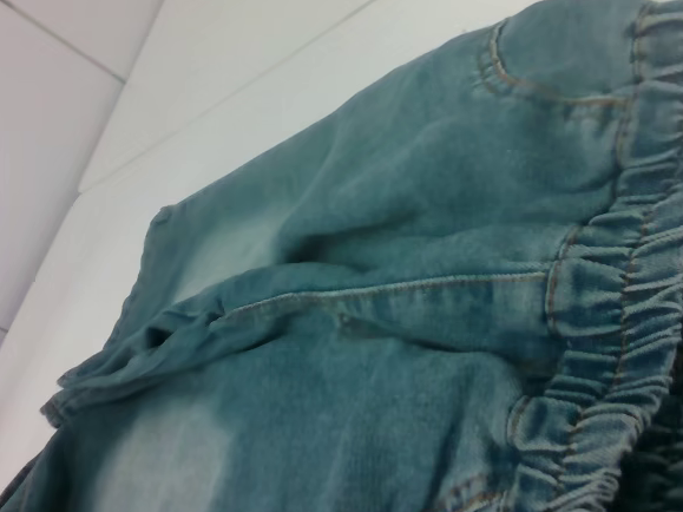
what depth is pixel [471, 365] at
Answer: The estimated depth of pixel [471, 365] from the camera is 10.0 inches.
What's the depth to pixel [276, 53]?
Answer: The camera is separated from pixel [276, 53] by 24.6 inches.
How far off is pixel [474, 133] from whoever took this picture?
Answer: Pixel [474, 133] appears at a camera distance of 12.0 inches.
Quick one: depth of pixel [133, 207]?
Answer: The z-distance from the camera to pixel [133, 207] is 28.9 inches.
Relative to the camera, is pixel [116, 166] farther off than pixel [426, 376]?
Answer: yes
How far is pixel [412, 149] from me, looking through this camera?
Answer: The distance from the camera to pixel [412, 149] comes out to 13.0 inches.
